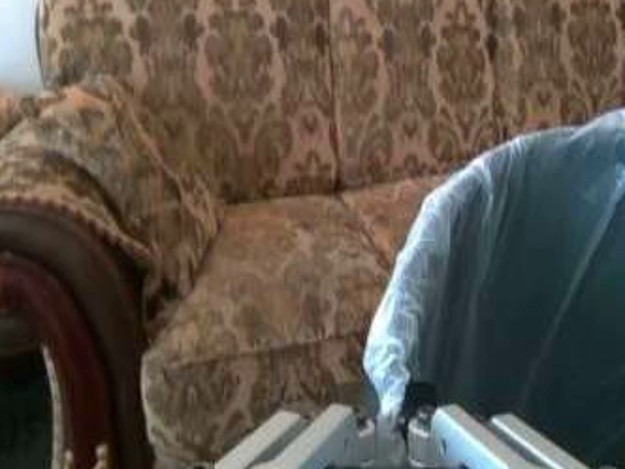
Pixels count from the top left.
(1) Camera-to-point at (44, 283) range? Answer in meters. Answer in JSON.
Solution: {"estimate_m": 1.09}
(2) Quick one: depth of the point at (260, 36)? Answer in meters. Answer in JSON.
Solution: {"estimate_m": 1.68}
(3) What distance separates the point at (260, 36) from the point at (102, 274)? Answer in meters. Answer in JSON.
Solution: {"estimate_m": 0.75}
